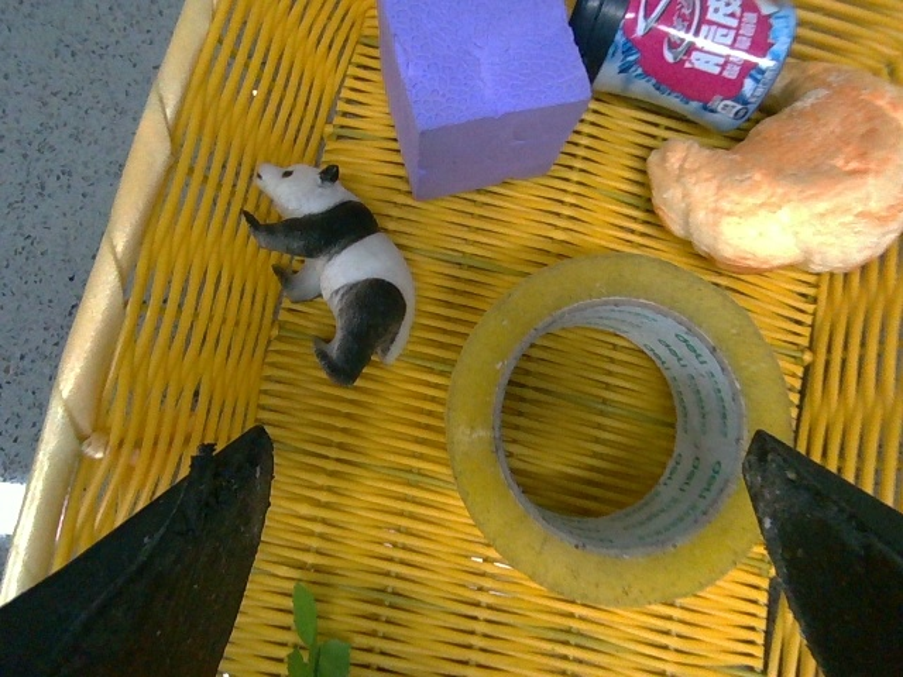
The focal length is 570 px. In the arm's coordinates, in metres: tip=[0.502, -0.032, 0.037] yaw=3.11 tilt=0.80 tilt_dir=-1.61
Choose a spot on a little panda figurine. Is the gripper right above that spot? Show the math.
Little panda figurine: at (346, 270)
Where the gripper would land: (477, 471)
Error right in the image ~ -0.045 m
Error up in the image ~ 0.066 m
Image right, in the arm's axes = (cos(yaw), sin(yaw)) = (cos(3.11), sin(3.11)) = (-1.000, 0.032)
Image up, in the arm's axes = (-sin(yaw), cos(yaw)) = (-0.032, -1.000)
Move = error right * image right + error up * image up = -0.045 * (-1.000, 0.032) + 0.066 * (-0.032, -1.000) = (0.043, -0.067) m
New position = tip + move = (0.502, -0.032) + (0.043, -0.067) = (0.545, -0.099) m
Length of the move = sqrt(0.043**2 + (-0.067)**2) = 0.080 m
Lined up (within 0.02 m)? 0.080 >= 0.02, so no
